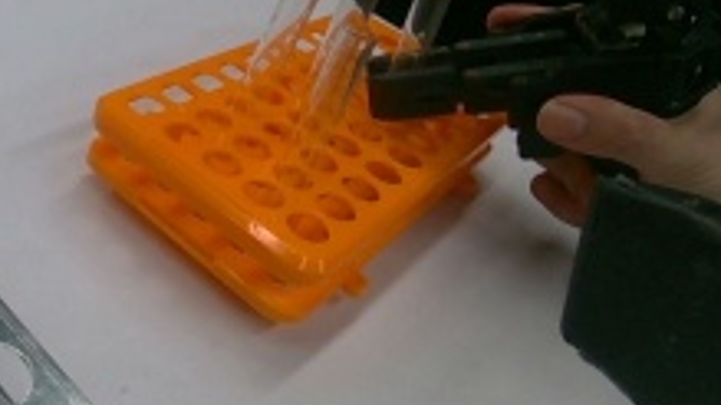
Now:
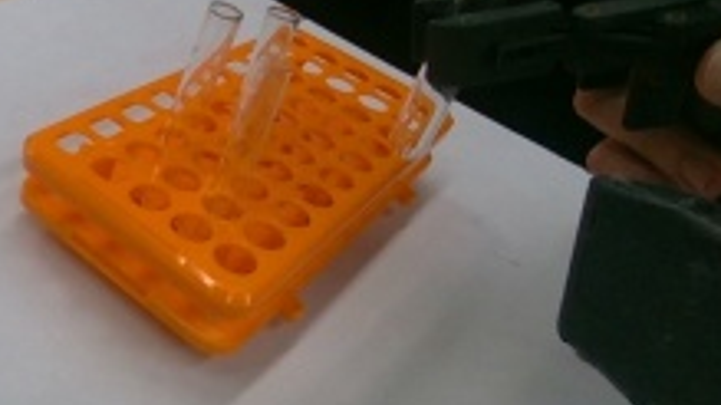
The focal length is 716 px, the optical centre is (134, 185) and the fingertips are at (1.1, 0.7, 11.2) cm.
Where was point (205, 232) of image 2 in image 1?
[277, 199]
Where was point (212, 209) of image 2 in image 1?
[283, 178]
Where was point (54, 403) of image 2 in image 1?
[121, 360]
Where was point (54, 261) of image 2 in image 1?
[120, 224]
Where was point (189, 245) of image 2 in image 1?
[262, 210]
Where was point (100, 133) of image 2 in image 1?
[171, 98]
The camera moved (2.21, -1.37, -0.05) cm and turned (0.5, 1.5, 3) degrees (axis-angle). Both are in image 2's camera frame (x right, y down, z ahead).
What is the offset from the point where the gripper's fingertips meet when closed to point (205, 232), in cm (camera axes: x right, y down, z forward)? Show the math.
In image 1: (277, 199)
Lens distortion: small
Without the rotation = (277, 199) rotated by (-0.5, -1.5, -3) degrees = (258, 198)
Disparity in x = 258 - 205 = 53 px
Pixels from centre = 258 - 134 = 124 px
Depth = (focal length · move right - pixels from centre · move ahead) / disparity = (716 · 2.21 - 124 · (-0.05)) / 53 = (1582.36 - (-6.2)) / 53 = 1588.56 / 53 = 30.0 cm
Right of the camera = (x - centre x) · depth / focal length = (205 - 134) · 30.0 / 716 = 3.0 cm
Down from the camera = (y - centre y) · depth / focal length = (232 - 185) · 30.0 / 716 = 2.0 cm
Offset = (right, down, depth) - fingertips = (3.0, 2.0, 30.0) - (1.1, 0.7, 11.2) = (1.9, 1.3, 18.8) cm
Would closing now pinch that exact spot? no
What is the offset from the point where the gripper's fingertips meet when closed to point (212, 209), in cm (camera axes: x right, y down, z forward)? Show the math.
In image 1: (283, 178)
Lens distortion: small
Without the rotation = (283, 178) rotated by (-0.5, -1.5, -3) degrees = (263, 177)
Disparity in x = 263 - 212 = 51 px
Pixels from centre = 263 - 134 = 129 px
Depth = (focal length · move right - pixels from centre · move ahead) / disparity = (716 · 2.21 - 129 · (-0.05)) / 51 = (1582.36 - (-6.45)) / 51 = 1588.81 / 51 = 31.2 cm
Right of the camera = (x - centre x) · depth / focal length = (212 - 134) · 31.2 / 716 = 3.4 cm
Down from the camera = (y - centre y) · depth / focal length = (209 - 185) · 31.2 / 716 = 1.0 cm
Offset = (right, down, depth) - fingertips = (3.4, 1.0, 31.2) - (1.1, 0.7, 11.2) = (2.3, 0.3, 20.0) cm
Would closing now pinch that exact spot? no
